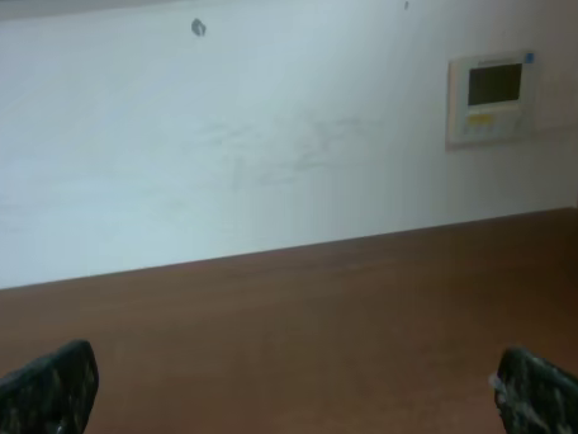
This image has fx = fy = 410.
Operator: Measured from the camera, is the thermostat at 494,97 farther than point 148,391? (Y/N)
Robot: Y.
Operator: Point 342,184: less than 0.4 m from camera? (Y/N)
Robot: N.
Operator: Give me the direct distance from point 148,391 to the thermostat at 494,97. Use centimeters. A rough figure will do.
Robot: 61 cm.
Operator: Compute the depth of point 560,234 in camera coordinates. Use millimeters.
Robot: 619 mm.
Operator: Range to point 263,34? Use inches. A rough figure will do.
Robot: 21 in.
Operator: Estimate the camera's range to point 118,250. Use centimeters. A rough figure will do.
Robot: 64 cm.
